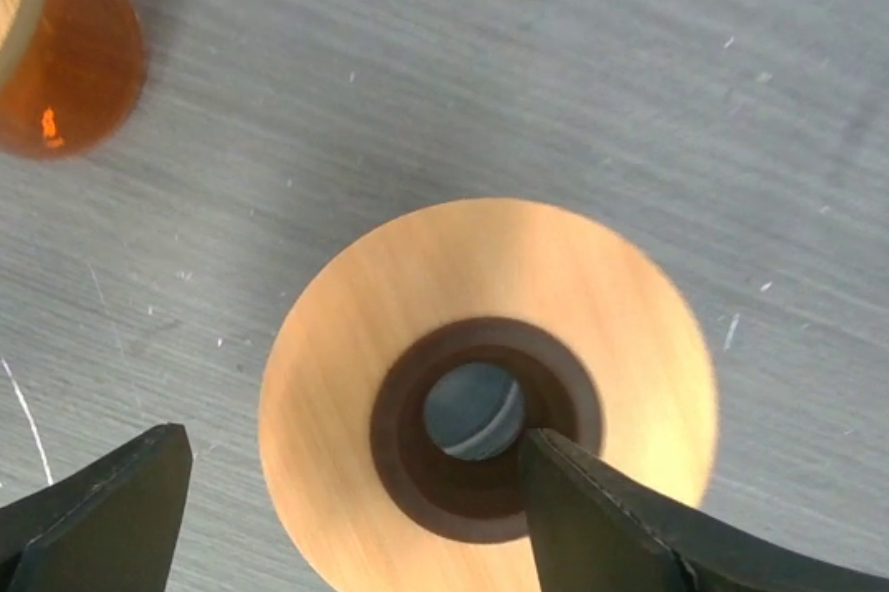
Relative to the gripper, is the round wooden collar at column 487, row 281 on the left? Return a boolean. false
